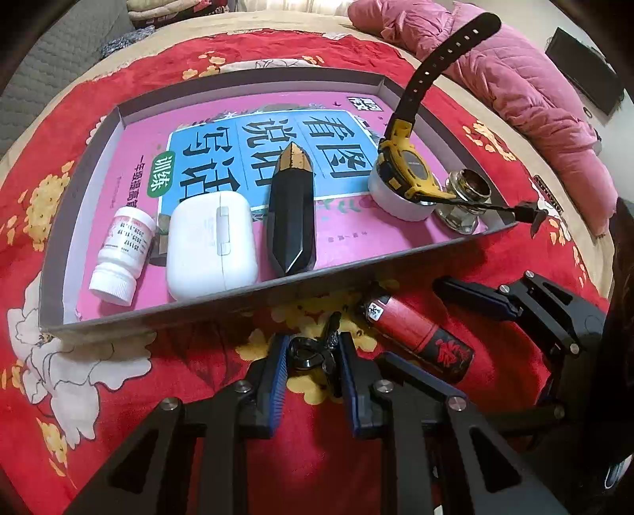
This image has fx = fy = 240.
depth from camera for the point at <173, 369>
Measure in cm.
~10.0 cm.
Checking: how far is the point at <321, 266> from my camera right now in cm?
~12.5 cm.
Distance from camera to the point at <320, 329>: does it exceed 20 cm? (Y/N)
N.
